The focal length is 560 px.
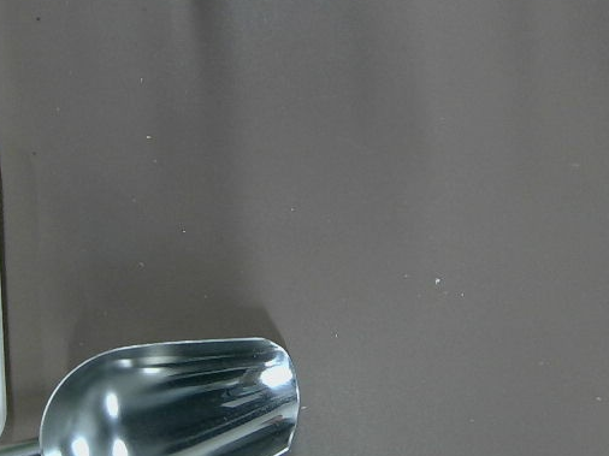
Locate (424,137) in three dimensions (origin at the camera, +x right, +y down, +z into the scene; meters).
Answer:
(0.074, -0.056, 0.350)

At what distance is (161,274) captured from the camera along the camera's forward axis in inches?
13.82

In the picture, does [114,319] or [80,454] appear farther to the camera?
[114,319]

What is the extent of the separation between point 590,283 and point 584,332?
1.20 inches

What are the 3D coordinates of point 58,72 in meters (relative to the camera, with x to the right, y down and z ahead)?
(-0.159, -0.100, 0.348)

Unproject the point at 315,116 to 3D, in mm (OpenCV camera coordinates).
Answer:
(7, -71, 349)

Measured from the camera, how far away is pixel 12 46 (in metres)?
0.347

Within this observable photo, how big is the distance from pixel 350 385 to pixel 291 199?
0.122 meters

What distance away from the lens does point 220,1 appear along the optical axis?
347 mm

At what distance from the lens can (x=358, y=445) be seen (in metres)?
0.353

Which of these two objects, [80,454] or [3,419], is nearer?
[80,454]

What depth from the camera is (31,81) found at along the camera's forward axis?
1.141ft

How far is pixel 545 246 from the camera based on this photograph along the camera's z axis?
13.84 inches

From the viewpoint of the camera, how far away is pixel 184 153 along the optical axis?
34.9 centimetres

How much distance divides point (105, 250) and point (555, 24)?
1.034 feet

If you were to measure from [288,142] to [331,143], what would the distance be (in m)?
0.027

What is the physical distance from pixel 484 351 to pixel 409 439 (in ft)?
0.234

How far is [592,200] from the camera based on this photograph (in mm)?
351

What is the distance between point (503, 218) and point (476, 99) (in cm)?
7.6

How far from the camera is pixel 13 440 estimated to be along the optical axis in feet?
1.156
